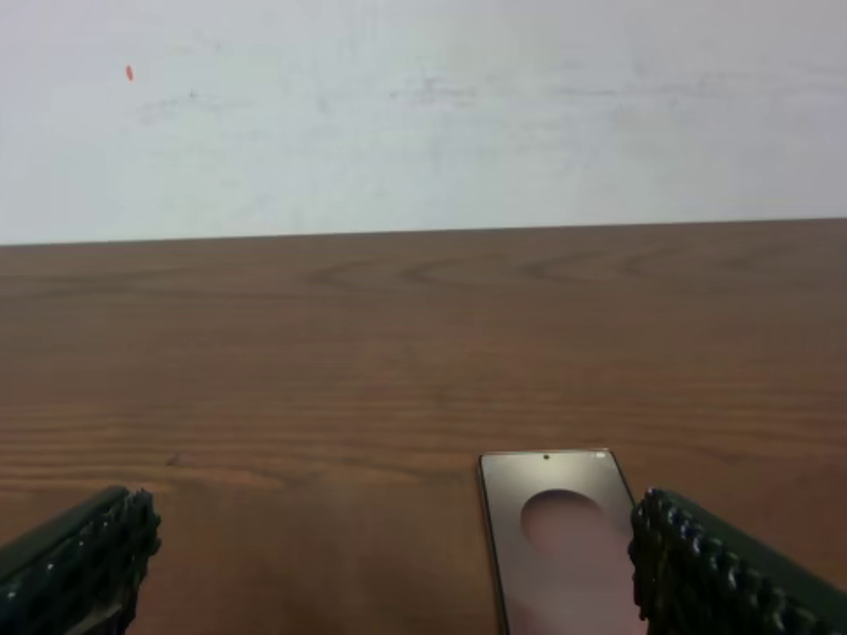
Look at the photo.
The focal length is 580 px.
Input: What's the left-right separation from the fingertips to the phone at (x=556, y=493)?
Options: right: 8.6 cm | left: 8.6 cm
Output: right: 8.6 cm
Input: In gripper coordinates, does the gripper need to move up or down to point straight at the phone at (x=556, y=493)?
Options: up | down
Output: down
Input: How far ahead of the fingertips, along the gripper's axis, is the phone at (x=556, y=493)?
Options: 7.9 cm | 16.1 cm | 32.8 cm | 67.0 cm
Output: 16.1 cm
